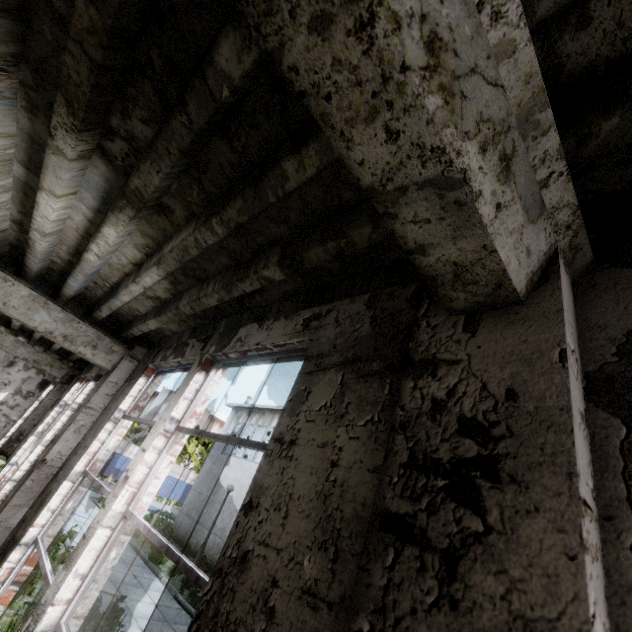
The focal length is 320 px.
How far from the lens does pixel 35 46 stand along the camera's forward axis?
6.09 feet

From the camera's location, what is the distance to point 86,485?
418cm

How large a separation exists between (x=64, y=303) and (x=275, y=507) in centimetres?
542

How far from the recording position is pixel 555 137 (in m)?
1.02

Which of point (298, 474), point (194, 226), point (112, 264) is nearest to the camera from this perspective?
point (298, 474)

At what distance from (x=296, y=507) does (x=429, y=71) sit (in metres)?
1.73

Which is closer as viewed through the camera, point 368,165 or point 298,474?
point 368,165

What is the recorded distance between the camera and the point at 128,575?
10.1 m

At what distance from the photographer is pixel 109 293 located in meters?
4.50

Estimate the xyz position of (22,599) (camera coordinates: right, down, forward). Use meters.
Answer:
(-5.97, 5.77, 6.43)

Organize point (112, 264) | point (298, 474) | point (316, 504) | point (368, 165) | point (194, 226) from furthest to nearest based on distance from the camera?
1. point (112, 264)
2. point (194, 226)
3. point (298, 474)
4. point (316, 504)
5. point (368, 165)

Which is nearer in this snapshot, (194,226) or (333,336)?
(333,336)

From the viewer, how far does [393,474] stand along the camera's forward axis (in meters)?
1.06

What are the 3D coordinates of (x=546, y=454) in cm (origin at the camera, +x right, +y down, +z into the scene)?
(61, 36, 83)

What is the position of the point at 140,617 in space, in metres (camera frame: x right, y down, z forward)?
(-4.34, 7.46, 7.82)

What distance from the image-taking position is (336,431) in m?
1.66

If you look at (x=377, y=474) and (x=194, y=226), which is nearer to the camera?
(x=377, y=474)

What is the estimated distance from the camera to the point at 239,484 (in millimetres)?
17047

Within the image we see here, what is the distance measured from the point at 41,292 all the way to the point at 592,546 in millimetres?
6802

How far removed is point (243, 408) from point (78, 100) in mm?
21469

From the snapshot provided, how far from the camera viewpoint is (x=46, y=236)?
346cm

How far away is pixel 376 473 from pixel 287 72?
1463 millimetres

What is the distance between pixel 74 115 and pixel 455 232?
2.35 m
